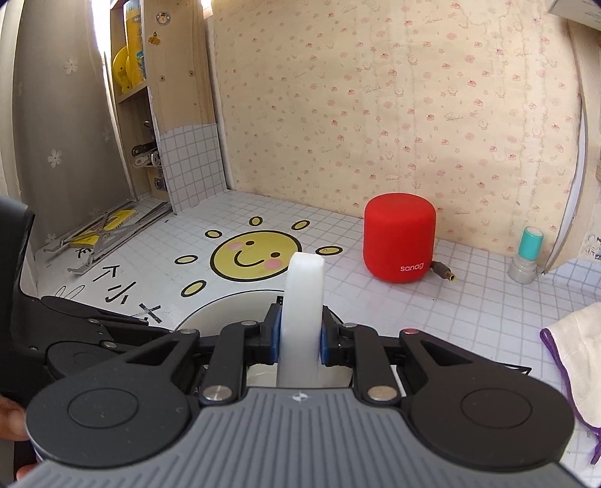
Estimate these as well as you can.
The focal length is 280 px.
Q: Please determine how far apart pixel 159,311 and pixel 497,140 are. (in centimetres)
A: 43.6 centimetres
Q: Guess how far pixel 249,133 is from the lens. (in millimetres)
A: 486 millimetres
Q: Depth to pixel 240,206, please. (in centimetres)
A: 51.0 centimetres
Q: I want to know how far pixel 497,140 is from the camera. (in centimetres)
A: 25.4 centimetres
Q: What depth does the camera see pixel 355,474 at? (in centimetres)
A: 3.4 centimetres
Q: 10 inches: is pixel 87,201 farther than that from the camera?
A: yes
